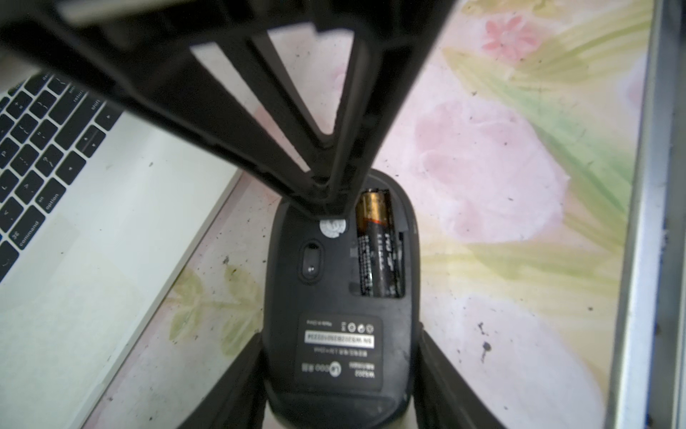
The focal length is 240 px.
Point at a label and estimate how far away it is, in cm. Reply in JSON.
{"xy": [339, 356], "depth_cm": 7.8}
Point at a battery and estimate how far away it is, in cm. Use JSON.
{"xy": [375, 228], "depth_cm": 9.4}
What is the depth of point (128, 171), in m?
0.14
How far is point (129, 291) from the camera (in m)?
0.12
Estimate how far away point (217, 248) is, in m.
0.13
